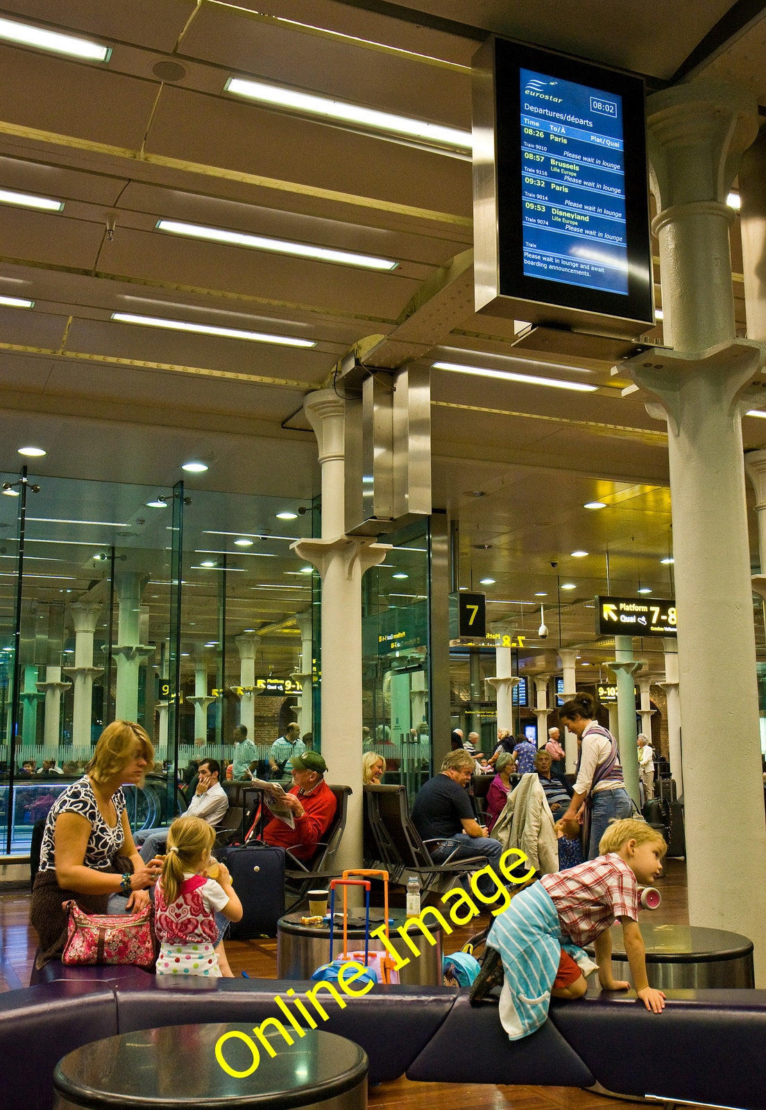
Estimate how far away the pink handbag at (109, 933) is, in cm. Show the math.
Opposite edges: (63, 949), (156, 949)
Real size ≈ 34.4 cm
Size in the image = 156 - 63 = 93 px
Focal length ≈ 1030 px
Distance = focal length · real size / size in the image = 1030 · 34.4 / 93 = 381.0 cm
